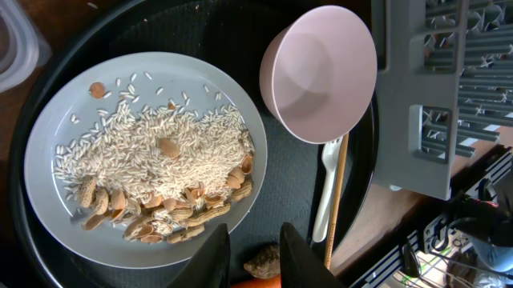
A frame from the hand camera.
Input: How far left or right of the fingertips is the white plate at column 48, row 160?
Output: Left: 0.150 meters.
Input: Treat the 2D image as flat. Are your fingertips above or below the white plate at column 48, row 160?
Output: Below.
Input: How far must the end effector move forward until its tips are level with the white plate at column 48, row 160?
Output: 0.090 meters.
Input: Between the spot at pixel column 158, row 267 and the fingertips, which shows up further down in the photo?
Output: The spot at pixel column 158, row 267.
